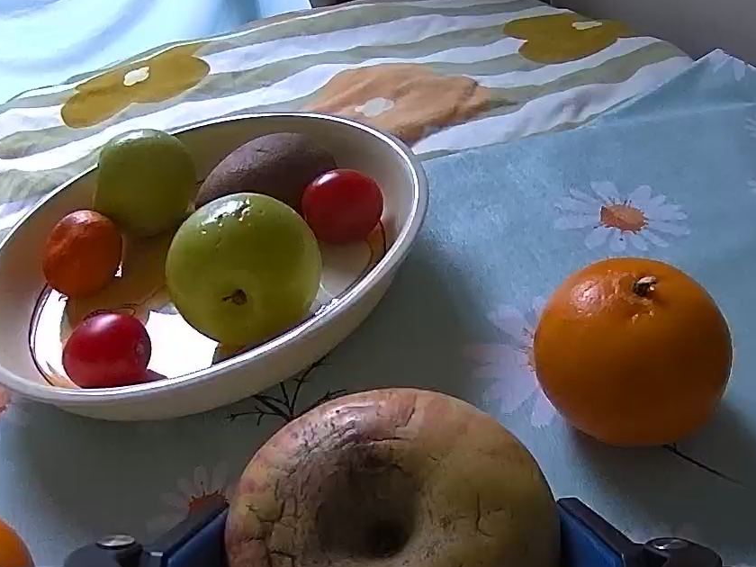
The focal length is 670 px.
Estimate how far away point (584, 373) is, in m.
0.179
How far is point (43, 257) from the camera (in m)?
0.266
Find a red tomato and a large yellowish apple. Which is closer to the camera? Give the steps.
Red tomato: pixel (341, 206), depth ≈ 26.4 cm
Large yellowish apple: pixel (391, 535), depth ≈ 12.4 cm
Comparison: 12.4 < 26.4
Closer to the camera: large yellowish apple
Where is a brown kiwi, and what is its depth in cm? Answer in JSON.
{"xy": [276, 166], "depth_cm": 27.4}
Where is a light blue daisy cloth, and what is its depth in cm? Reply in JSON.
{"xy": [721, 174], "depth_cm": 30.4}
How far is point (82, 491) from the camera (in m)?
0.209
